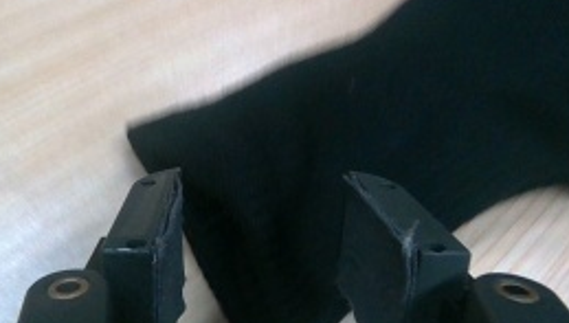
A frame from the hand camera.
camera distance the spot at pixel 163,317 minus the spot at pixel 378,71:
-9.6 centimetres.
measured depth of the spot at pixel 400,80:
16.8 centimetres.
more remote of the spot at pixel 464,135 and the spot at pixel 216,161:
The spot at pixel 464,135.
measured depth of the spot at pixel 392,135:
14.2 centimetres.
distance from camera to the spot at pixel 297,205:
11.6 centimetres.
